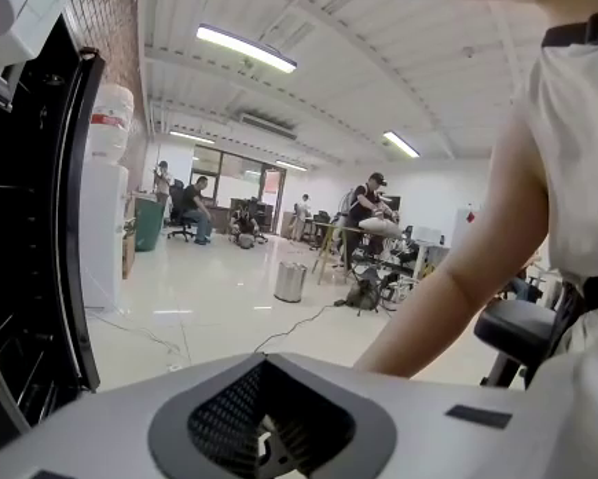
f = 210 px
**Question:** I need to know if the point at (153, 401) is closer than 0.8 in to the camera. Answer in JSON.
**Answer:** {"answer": false}

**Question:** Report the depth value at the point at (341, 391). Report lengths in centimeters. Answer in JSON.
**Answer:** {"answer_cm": 6.5}

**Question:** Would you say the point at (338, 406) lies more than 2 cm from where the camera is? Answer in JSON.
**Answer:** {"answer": true}

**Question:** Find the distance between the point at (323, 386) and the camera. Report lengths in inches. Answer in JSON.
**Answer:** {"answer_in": 2.7}

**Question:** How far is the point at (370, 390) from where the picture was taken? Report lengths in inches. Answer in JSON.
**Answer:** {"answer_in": 2.5}

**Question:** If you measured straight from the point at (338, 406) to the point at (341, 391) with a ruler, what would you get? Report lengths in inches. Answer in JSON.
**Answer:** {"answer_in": 0.3}

